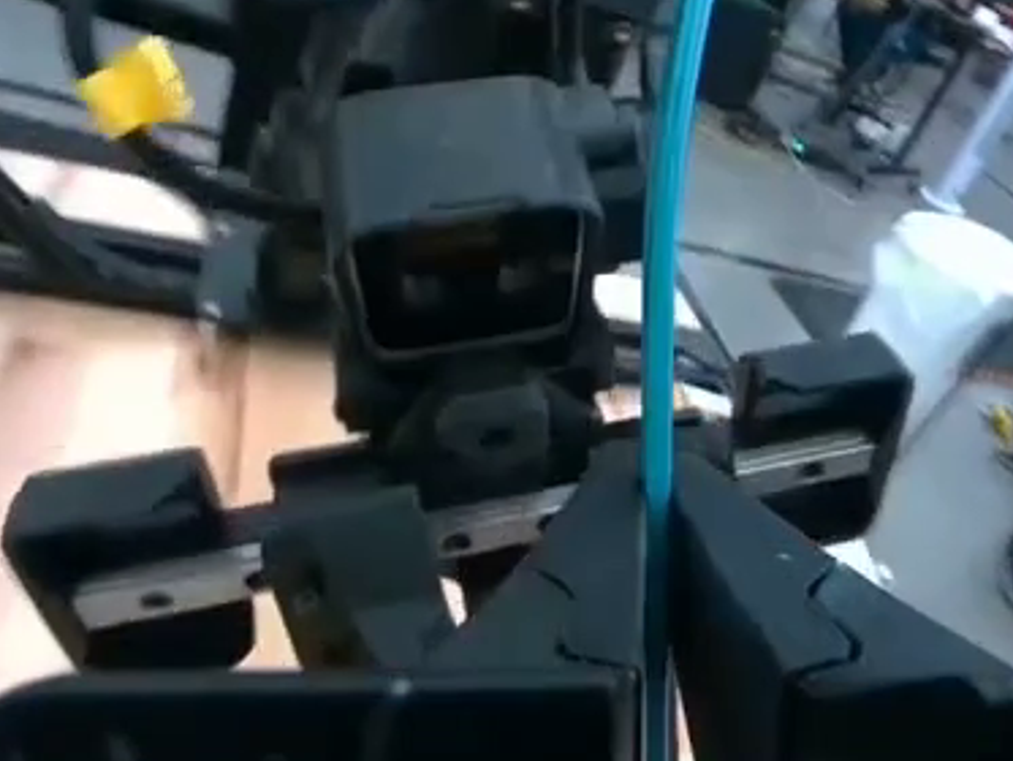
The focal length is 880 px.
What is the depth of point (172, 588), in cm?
17.0
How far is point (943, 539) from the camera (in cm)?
223.1
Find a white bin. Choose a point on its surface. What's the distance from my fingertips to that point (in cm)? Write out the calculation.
Where the fingertips would meet: pixel (666, 484), depth ~ 10.9 cm
White bin: pixel (951, 289), depth ~ 213.9 cm
Ahead = object depth - fingertip depth = 213.9 - 10.9 = 203.0 cm
Right of the fingertips ~ 89.3 cm
Down from the fingertips ~ -12.8 cm
Total distance = sqrt(ahead**2 + right**2 + down**2) = sqrt(203.0**2 + 89.3**2 + (-12.8)**2) = 222.1 cm
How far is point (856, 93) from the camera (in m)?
4.783
